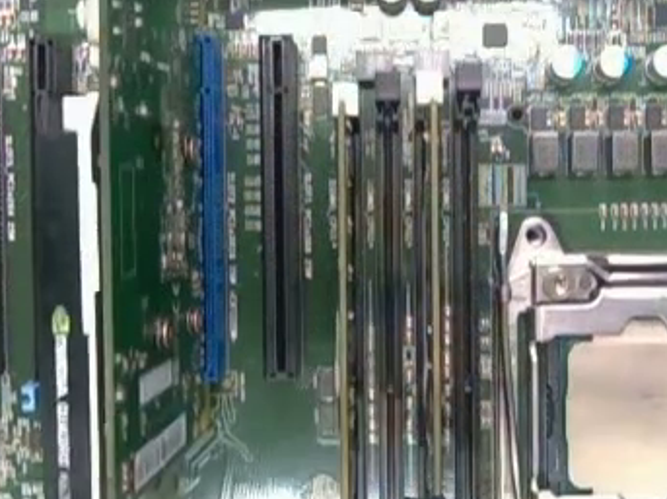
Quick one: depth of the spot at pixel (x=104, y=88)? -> Close to 14.0cm.
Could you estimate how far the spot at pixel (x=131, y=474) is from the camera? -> 15.0cm, roughly.
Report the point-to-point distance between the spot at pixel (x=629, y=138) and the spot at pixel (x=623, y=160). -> Best guess: 0.6cm.
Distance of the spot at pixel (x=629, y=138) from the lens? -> 19.4cm.
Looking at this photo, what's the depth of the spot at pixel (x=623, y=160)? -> Around 19.5cm.
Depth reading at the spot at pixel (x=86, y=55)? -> Roughly 21.3cm from the viewpoint.
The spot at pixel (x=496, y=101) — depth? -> The spot at pixel (x=496, y=101) sits about 20.3cm away.
